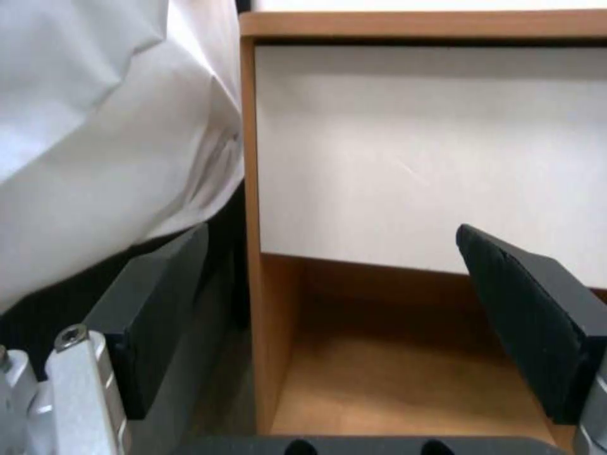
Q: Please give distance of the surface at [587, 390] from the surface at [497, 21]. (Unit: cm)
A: 19.2 centimetres
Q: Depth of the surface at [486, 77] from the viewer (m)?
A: 0.219 metres from the camera.
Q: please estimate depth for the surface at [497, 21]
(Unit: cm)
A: Around 20.0 centimetres.
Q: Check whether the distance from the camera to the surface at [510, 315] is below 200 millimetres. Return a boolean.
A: true
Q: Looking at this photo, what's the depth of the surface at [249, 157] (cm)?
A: Depth: 27.7 centimetres.
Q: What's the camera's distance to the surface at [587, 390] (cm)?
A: The depth is 7.3 centimetres.
